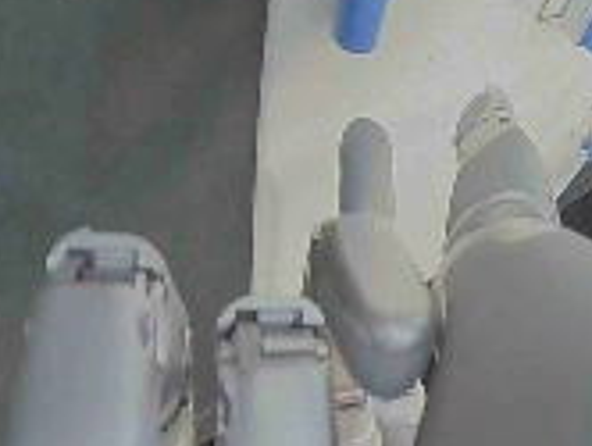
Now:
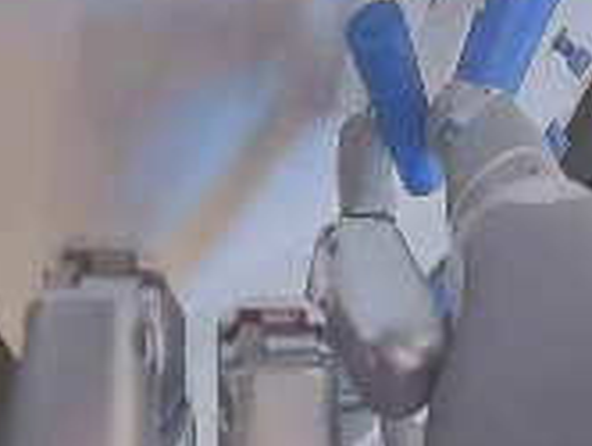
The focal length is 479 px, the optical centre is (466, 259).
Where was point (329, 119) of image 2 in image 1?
[511, 1]
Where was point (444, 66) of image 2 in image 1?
out of view
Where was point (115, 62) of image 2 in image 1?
out of view
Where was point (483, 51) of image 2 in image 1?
out of view
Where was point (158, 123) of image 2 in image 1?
out of view
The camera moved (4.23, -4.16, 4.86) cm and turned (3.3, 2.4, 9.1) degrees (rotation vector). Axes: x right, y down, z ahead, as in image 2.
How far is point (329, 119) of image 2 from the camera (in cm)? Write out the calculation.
Match in image 1: (511, 1)
Lens distortion: too large to triangulate
Estimated depth ~ 15.0 cm
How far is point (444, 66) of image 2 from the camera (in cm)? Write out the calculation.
Match in image 1: out of view, so can't triangulate
Estimated depth ~ 15.4 cm
